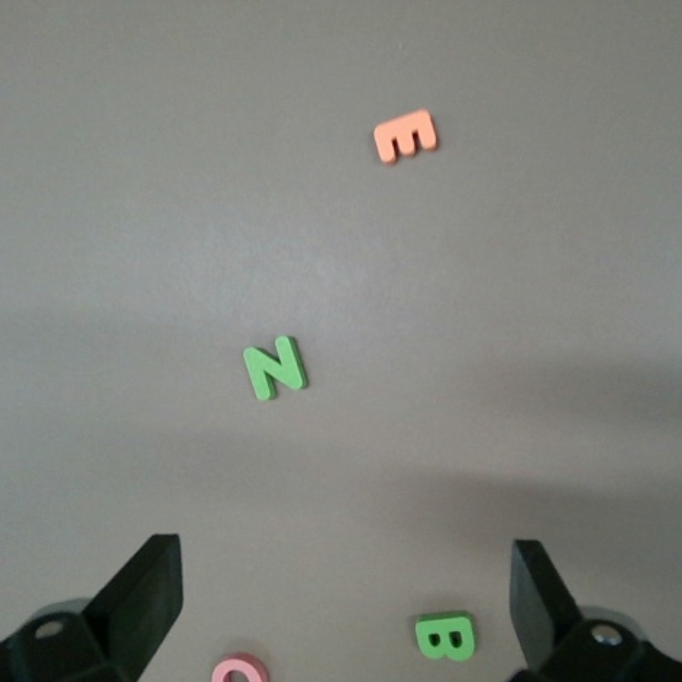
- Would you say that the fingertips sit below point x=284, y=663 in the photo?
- no
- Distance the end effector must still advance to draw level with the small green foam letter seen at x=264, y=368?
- 6.4 in
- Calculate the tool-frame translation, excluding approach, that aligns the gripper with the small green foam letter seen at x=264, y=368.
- left: 2.3 in, up: 1.6 in
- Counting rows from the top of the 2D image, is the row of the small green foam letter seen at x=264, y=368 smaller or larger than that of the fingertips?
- smaller
